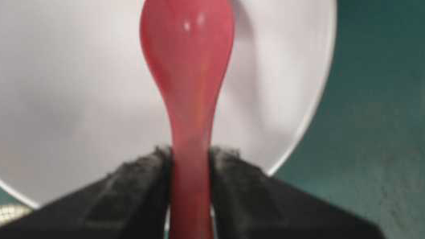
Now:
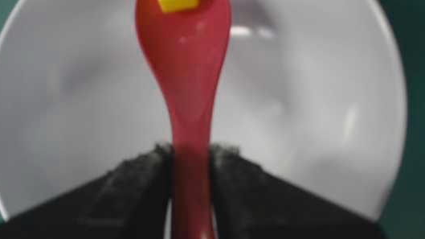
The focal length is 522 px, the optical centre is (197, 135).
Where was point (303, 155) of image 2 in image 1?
[253, 38]
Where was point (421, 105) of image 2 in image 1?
out of view
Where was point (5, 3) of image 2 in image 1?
out of view
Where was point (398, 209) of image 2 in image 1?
[356, 86]
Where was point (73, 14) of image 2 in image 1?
out of view
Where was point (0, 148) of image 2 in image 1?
out of view
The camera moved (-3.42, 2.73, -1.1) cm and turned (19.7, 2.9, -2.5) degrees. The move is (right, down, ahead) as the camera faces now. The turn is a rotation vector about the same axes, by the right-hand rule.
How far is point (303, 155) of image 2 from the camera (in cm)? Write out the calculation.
Same point in image 1: (253, 38)
Lens distortion: small
Corrected for the turn = (253, 38) rotated by (-19.7, -2.9, 2.5) degrees = (226, 221)
Shift in x = 226 - 303 = -77 px
Pixels from centre = 226 - 197 = 29 px
Depth = (focal length · move right - pixels from centre · move ahead) / shift = (522 · (-3.42) - 29 · (-1.1)) / (-77) = (-1785.24 - (-31.9)) / (-77) = -1753.34 / (-77) = 22.8 cm
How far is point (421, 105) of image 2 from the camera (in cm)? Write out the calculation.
Same point in image 1: out of view, so can't triangulate
Depth by eye ≈ 23.8 cm
